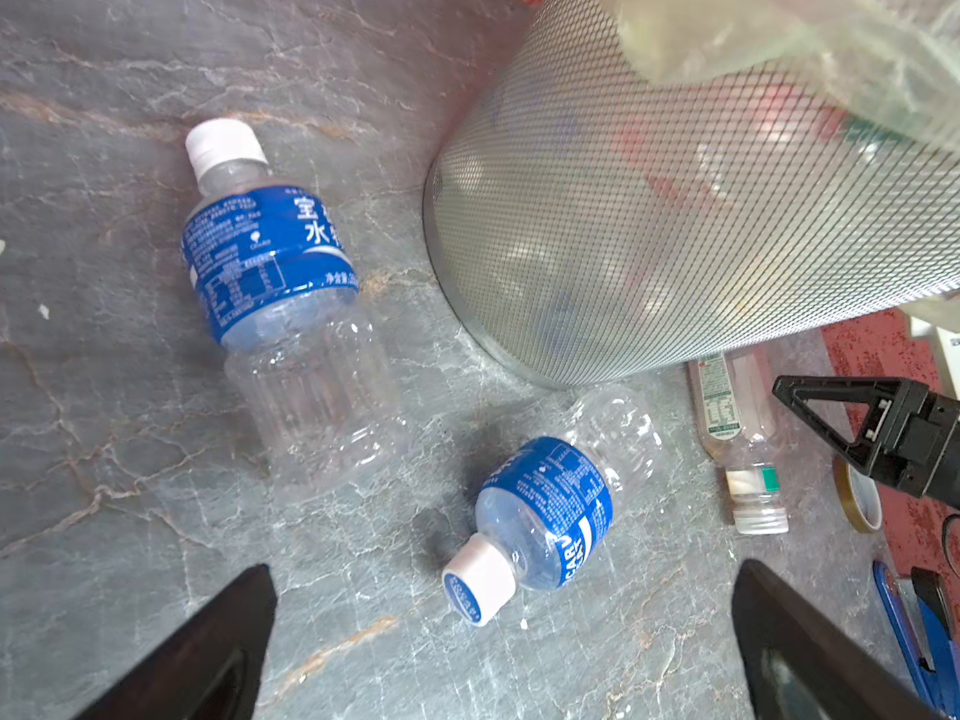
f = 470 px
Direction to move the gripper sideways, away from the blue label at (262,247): right.
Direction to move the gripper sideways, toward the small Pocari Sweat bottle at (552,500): right.
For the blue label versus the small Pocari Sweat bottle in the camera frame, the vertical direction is up.
